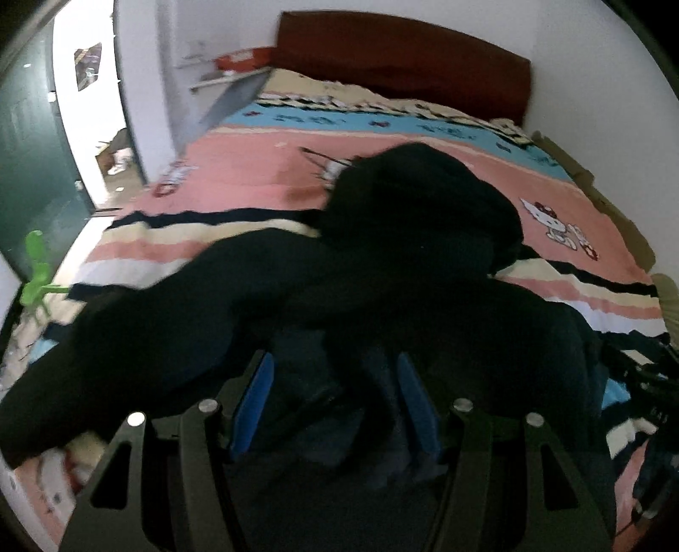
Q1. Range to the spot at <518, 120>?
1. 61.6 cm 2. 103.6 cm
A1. 2.

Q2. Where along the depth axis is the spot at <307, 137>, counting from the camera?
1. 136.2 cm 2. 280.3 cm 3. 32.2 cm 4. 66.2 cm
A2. 4.

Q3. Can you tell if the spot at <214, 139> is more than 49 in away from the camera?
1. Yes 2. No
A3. 2.

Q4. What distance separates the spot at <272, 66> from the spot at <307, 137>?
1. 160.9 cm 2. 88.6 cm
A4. 2.

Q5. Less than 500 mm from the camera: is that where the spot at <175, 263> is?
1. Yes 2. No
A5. 1.

